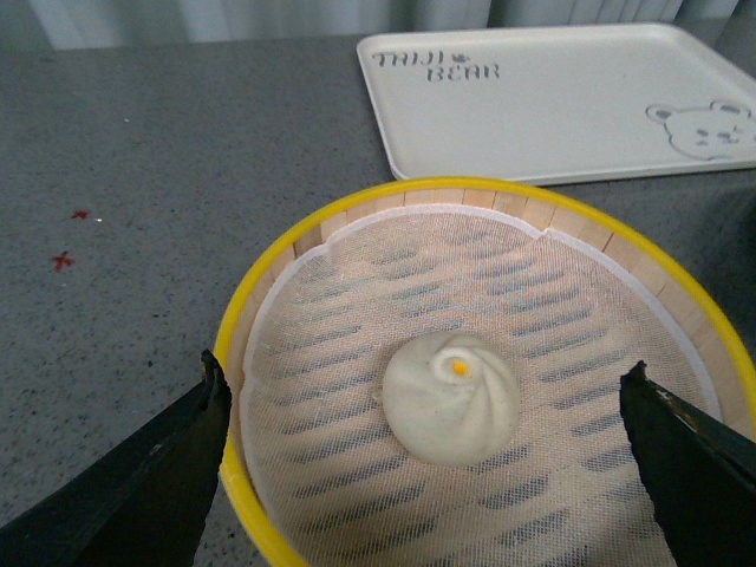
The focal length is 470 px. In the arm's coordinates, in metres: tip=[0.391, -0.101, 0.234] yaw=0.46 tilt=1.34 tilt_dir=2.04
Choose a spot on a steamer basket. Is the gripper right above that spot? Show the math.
Steamer basket: pixel (545, 209)
Where the gripper would land: (403, 552)
Error right in the image ≈ 0.083 m
Error up in the image ≈ 0.161 m
Image right, in the arm's axes = (cos(yaw), sin(yaw)) = (cos(0.46), sin(0.46)) = (0.896, 0.444)
Image up, in the arm's axes = (-sin(yaw), cos(yaw)) = (-0.444, 0.896)
Move = error right · image right + error up · image up = 0.083 · (0.896, 0.444) + 0.161 · (-0.444, 0.896) = (0.003, 0.181) m
Goal = tip + move = (0.391, -0.101) + (0.003, 0.181) = (0.394, 0.080) m
Distance to move = √(0.003² + 0.181²) = 0.181 m
Lined up (within 0.02 m)? 0.181 ≥ 0.02, so no
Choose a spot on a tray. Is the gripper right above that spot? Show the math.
Tray: pixel (571, 103)
Where the gripper would land: (403, 552)
Error right in the image ≈ 0.176 m
Error up in the image ≈ 0.396 m
Image right, in the arm's axes = (cos(yaw), sin(yaw)) = (cos(0.46), sin(0.46)) = (0.896, 0.444)
Image up, in the arm's axes = (-sin(yaw), cos(yaw)) = (-0.444, 0.896)
Move = error right · image right + error up · image up = 0.176 · (0.896, 0.444) + 0.396 · (-0.444, 0.896) = (-0.018, 0.433) m
Goal = tip + move = (0.391, -0.101) + (-0.018, 0.433) = (0.373, 0.332) m
Distance to move = √((-0.018)² + 0.433²) = 0.433 m
Lined up (within 0.02 m)? 0.433 ≥ 0.02, so no
